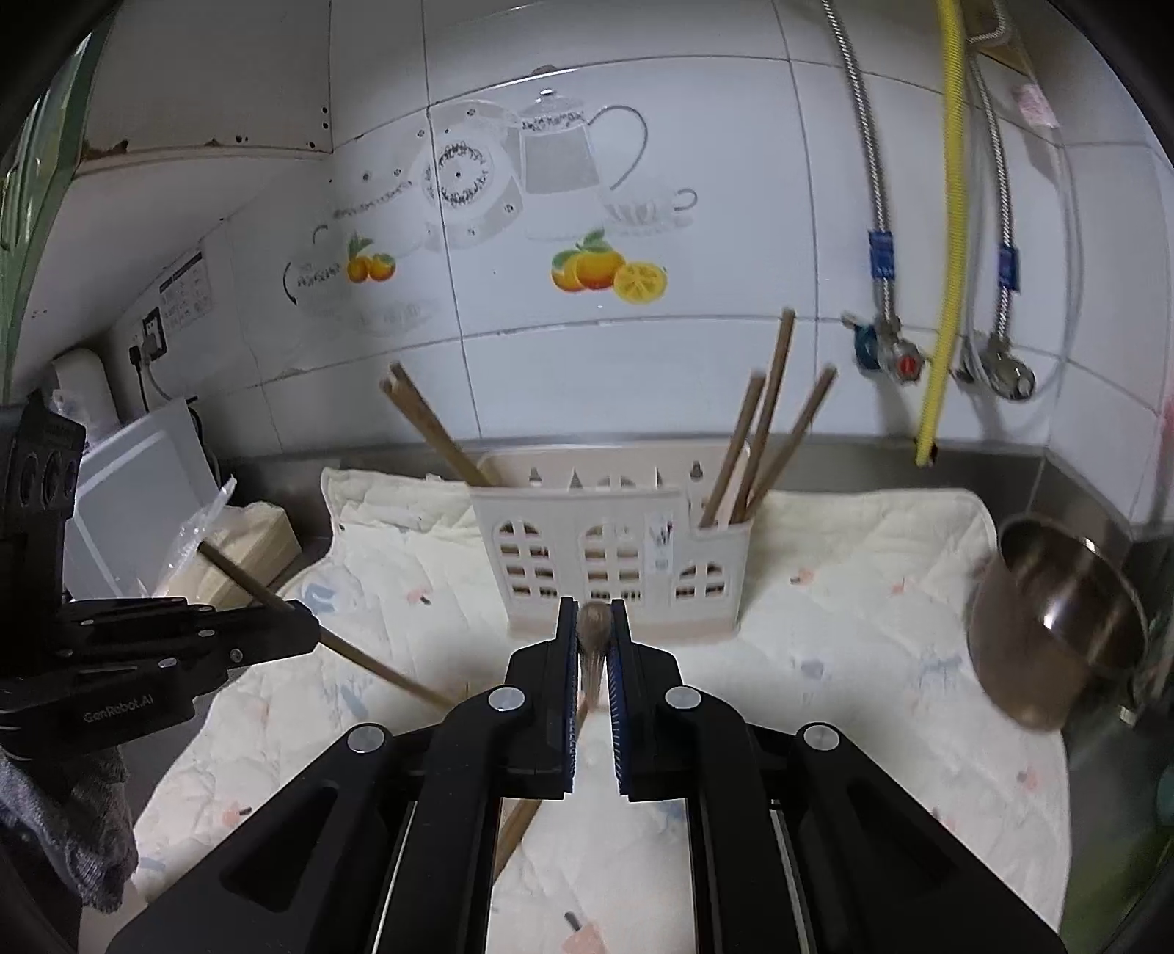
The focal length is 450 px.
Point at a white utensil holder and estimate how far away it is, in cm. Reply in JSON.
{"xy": [572, 521], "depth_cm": 29.2}
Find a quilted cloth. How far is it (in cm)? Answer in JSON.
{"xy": [850, 634], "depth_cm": 31.3}
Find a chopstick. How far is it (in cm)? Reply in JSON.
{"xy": [246, 581], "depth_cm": 15.3}
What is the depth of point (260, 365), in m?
0.47
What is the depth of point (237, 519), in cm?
47.4
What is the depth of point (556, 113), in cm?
28.3
